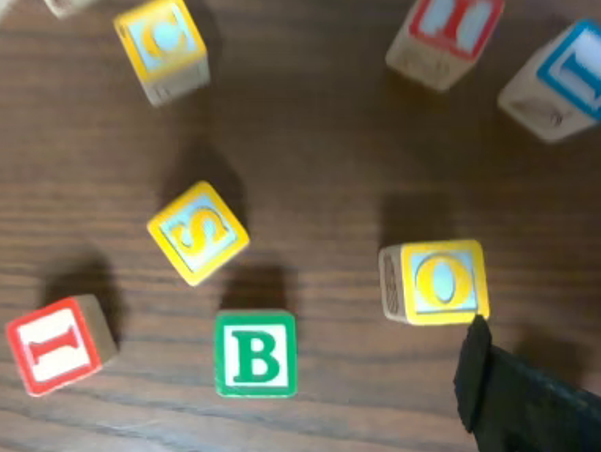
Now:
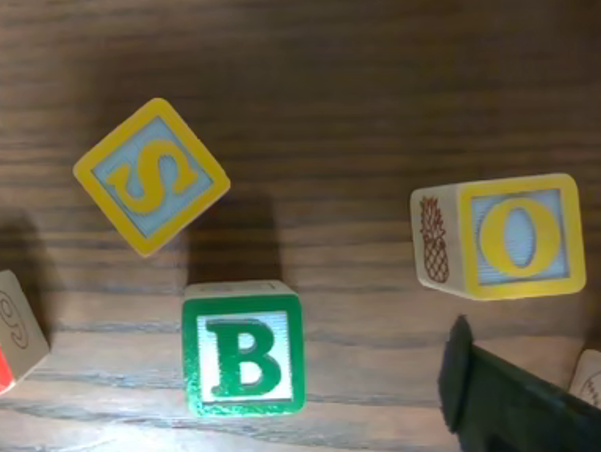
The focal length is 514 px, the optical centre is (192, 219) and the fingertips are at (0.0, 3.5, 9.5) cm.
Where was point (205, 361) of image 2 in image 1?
[229, 357]
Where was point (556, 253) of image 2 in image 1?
[469, 293]
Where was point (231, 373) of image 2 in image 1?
[246, 366]
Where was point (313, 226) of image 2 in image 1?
[309, 273]
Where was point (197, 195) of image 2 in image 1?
[228, 246]
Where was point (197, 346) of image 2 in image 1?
[224, 346]
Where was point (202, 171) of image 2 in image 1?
[231, 230]
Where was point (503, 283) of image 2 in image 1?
[433, 313]
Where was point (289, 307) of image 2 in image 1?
[286, 323]
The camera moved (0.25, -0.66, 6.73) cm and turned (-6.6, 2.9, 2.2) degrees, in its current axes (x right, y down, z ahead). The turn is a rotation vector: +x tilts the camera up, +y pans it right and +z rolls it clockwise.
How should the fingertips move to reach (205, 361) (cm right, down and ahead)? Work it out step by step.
In image 1: (229, 357)
Lens distortion: small
With the camera's turn undone = (229, 357) rotated by (6.6, -2.9, -2.2) degrees = (206, 294)
Disparity in y = 294 - 361 = -67 px
Pixels from centre = 294 - 219 = 75 px
Depth = (focal length * move down - pixels from centre * move ahead) / disparity = (514 * (-0.66) - 75 * 6.73) / (-67) = (-339.24 - 504.75) / (-67) = -843.99 / (-67) = 12.6 cm
Right of the camera = (x - centre x) * depth / focal length = (205 - 192) * 12.6 / 514 = 0.3 cm
Down from the camera = (y - centre y) * depth / focal length = (361 - 219) * 12.6 / 514 = 3.5 cm
Offset = (right, down, depth) - fingertips = (0.3, 3.5, 12.6) - (0.0, 3.5, 9.5) = (0.3, 0.0, 3.1) cm
Between the fingers? no
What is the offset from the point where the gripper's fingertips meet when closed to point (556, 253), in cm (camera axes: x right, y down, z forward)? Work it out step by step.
In image 1: (469, 293)
Lens distortion: small
With the camera's turn undone = (469, 293) rotated by (6.6, -2.9, -2.2) degrees = (436, 222)
Disparity in x = 436 - 556 = -120 px
Pixels from centre = 436 - 192 = 244 px
Depth = (focal length * move right - pixels from centre * move ahead) / disparity = (514 * 0.25 - 244 * 6.73) / (-120) = (128.5 - 1642.12) / (-120) = -1513.62 / (-120) = 12.6 cm
Right of the camera = (x - centre x) * depth / focal length = (556 - 192) * 12.6 / 514 = 8.9 cm
Down from the camera = (y - centre y) * depth / focal length = (253 - 219) * 12.6 / 514 = 0.8 cm
Offset = (right, down, depth) - fingertips = (8.9, 0.8, 12.6) - (0.0, 3.5, 9.5) = (8.9, -2.7, 3.1) cm
Between the fingers? no
